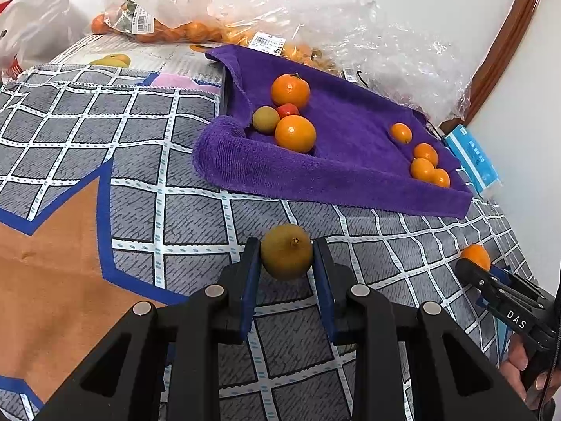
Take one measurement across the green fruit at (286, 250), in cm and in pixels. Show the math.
Real size ≈ 2.6 cm
Opposite edges: (280, 225), (293, 278)
Size in the image = √((293 - 280)² + (278 - 225)²) = 55 px
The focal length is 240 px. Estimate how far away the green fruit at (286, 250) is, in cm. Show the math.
Depth = focal length × real size / size in the image = 240 × 2.6 / 55 = 11.3 cm
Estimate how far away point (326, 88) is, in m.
0.329
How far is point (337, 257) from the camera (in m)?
0.154
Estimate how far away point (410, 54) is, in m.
0.352
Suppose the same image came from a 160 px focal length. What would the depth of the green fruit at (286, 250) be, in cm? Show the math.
Depth = focal length × real size / size in the image = 160 × 2.6 / 55 = 7.6 cm
